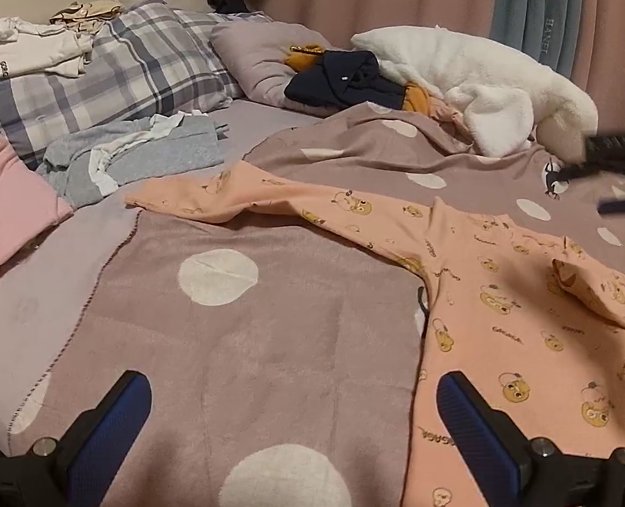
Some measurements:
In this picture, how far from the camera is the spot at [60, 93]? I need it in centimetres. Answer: 34.4 centimeters
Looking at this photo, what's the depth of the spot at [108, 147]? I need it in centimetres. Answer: 39.1 centimeters
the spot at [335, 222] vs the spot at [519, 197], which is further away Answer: the spot at [519, 197]
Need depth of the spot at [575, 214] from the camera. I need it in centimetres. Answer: 46.3 centimeters
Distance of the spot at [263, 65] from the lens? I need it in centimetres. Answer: 68.1 centimeters
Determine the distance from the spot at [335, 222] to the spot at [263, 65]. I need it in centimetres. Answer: 55.1 centimeters
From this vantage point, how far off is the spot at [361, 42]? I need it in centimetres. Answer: 66.4 centimeters
